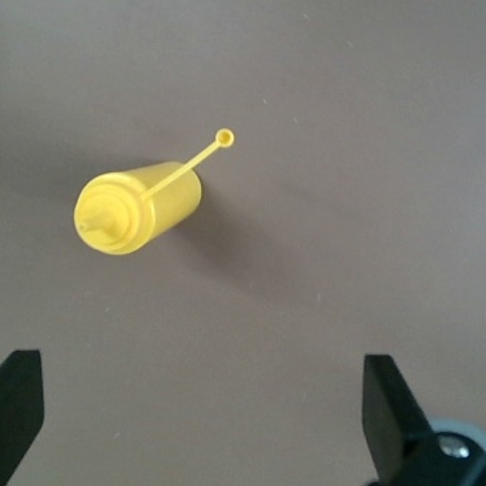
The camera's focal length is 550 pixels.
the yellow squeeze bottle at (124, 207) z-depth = 0.301 m
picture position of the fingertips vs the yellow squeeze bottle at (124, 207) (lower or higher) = lower
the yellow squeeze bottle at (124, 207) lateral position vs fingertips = left 0.053 m
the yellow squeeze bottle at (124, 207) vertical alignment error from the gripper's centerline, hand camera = up 0.021 m
